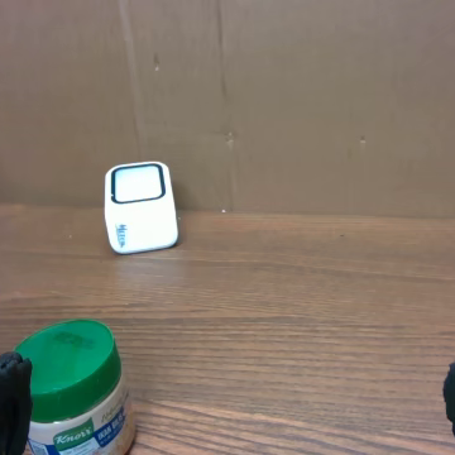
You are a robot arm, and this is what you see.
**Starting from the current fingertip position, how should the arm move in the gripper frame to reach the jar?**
Head 10.1 centimeters left, 13.6 centimeters down and 9.8 centimeters forward.

